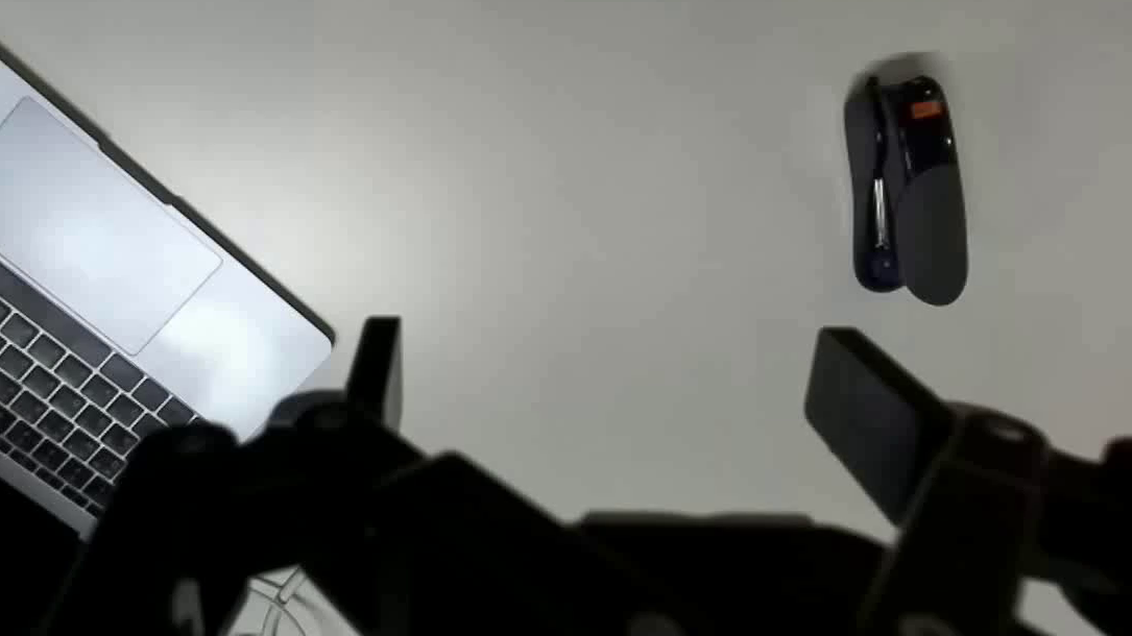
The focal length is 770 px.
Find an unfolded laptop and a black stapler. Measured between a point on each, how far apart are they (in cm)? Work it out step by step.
Unfolded laptop: at (47, 245), depth ≈ 43.5 cm
Black stapler: at (925, 182), depth ≈ 41.1 cm
Offset in the image plane ≈ 48.6 cm
Depth offset = 43.5 - 41.1 = 2.4 cm
Distance = sqrt(offset in the image plane^2 + depth offset^2) = sqrt(48.6^2 + 2.4^2) = 48.7 cm
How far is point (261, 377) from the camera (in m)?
0.47
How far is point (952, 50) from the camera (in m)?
0.44
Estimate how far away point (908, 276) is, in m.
0.44
